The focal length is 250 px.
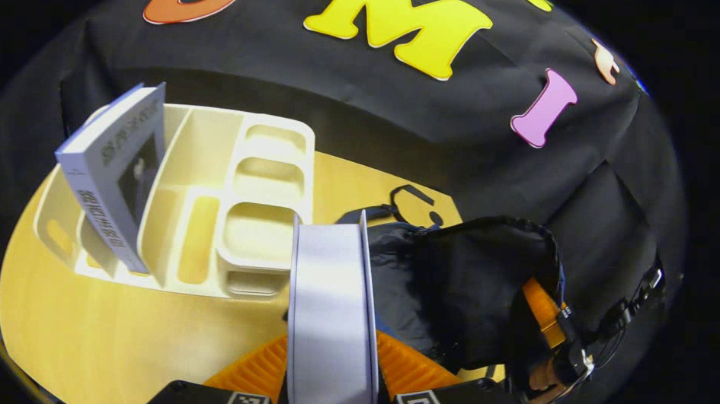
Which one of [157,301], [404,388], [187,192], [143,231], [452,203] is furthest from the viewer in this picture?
[452,203]

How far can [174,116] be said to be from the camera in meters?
0.247

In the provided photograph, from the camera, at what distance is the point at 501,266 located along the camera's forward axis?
0.940ft

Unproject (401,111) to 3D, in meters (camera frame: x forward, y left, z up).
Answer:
(0.533, -0.102, 0.246)

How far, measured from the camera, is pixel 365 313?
0.310ft

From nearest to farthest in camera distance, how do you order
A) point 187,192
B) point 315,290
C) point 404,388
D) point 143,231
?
point 404,388 → point 315,290 → point 143,231 → point 187,192

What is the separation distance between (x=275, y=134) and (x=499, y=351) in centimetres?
48.6

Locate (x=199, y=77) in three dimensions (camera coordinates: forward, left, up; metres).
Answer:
(0.383, 0.339, 0.339)

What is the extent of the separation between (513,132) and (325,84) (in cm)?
50.1

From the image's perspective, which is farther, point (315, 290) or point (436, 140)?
point (436, 140)

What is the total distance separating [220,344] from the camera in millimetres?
227

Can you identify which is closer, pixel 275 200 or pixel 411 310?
pixel 275 200

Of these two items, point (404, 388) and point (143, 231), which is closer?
point (404, 388)

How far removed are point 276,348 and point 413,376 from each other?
7.1cm

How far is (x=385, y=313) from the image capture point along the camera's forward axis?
1.208 ft

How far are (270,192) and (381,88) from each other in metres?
0.379

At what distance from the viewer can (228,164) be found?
352 mm

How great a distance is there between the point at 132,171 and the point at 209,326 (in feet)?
0.819

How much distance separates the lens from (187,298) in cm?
24.7

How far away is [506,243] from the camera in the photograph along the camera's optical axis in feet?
0.925

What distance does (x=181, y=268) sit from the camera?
0.891 ft

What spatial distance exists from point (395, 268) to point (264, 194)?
0.915 feet

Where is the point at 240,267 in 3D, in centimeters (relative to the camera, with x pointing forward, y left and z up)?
(20.9, 11.8, -7.2)
